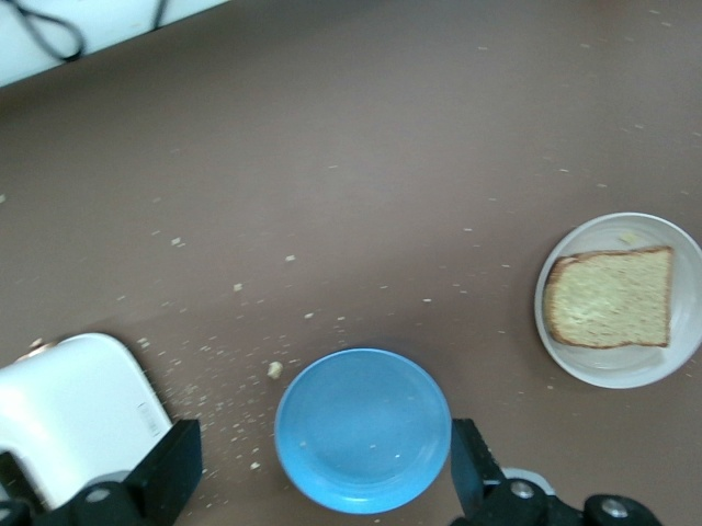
[INFO] the toaster at x=72, y=407 camera range (centimetres): 36.9
[INFO] the spot at pixel x=99, y=173 distance from viewpoint (centimetres): 47.2
[INFO] estimated 3D distance, the plate at x=614, y=375 to the spot at pixel x=172, y=181 (centimetres): 54.8
[INFO] camera-to-spot at pixel x=438, y=434 distance (centimetres): 48.7
[INFO] the plate at x=614, y=375 observed depth (centimetres): 48.3
[INFO] camera depth of the slice at x=609, y=296 (centimetres): 46.4
[INFO] d(the slice at x=609, y=296, the toaster at x=72, y=407) (centimetres): 54.3
